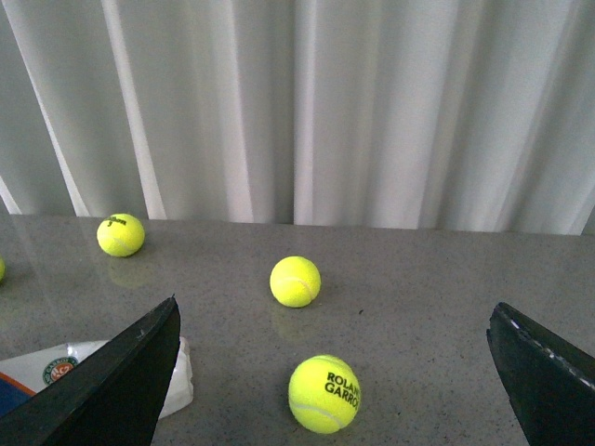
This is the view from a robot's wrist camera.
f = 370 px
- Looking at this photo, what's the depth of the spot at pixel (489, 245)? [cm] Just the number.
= 65.0
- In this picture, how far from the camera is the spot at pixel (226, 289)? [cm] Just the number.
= 53.7
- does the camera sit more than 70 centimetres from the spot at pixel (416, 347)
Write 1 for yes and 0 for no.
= 0
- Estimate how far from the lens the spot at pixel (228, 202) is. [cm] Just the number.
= 70.8
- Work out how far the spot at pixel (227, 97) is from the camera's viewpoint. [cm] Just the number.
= 58.2
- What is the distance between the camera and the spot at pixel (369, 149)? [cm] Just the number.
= 65.2
